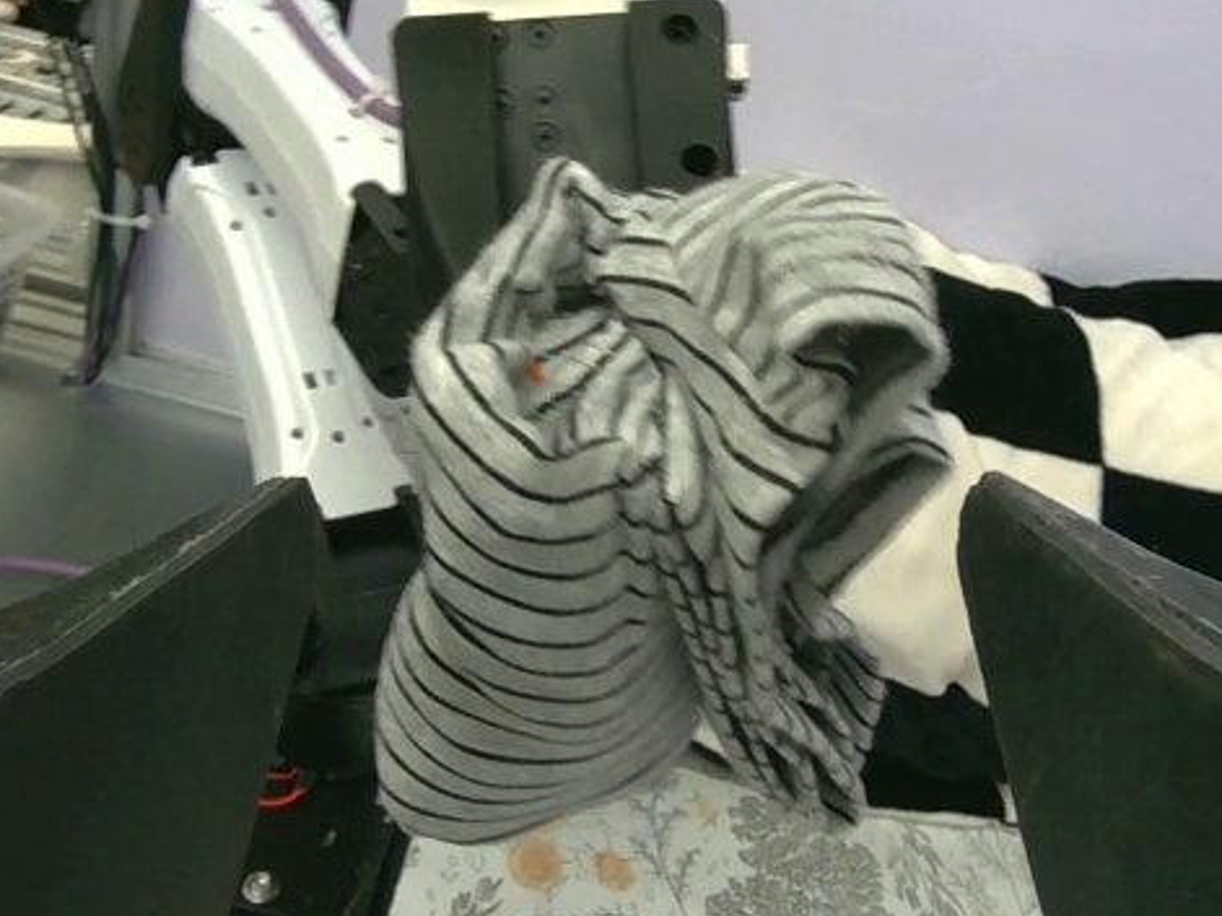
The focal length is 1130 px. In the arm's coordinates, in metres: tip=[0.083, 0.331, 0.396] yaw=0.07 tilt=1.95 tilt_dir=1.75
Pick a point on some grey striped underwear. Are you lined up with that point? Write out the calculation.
Grey striped underwear: pixel (686, 356)
Where the gripper would land if it went straight down: (630, 501)
Error right in the picture ≈ 0.004 m
Error up in the picture ≈ 0.012 m
Picture right, in the arm's axes = (cos(yaw), sin(yaw)) = (cos(0.07), sin(0.07)) = (0.998, 0.070)
Picture up, in the arm's axes = (-sin(yaw), cos(yaw)) = (-0.070, 0.998)
Move = error right × picture right + error up × picture up = 0.004 × (0.998, 0.070) + 0.012 × (-0.070, 0.998) = (0.003, 0.012) m
Goal = tip + move = (0.083, 0.331) + (0.003, 0.012) = (0.086, 0.343) m
Distance to move = √(0.003² + 0.012²) = 0.012 m
Lined up (within 0.02 m)? 0.012 < 0.02, so yes
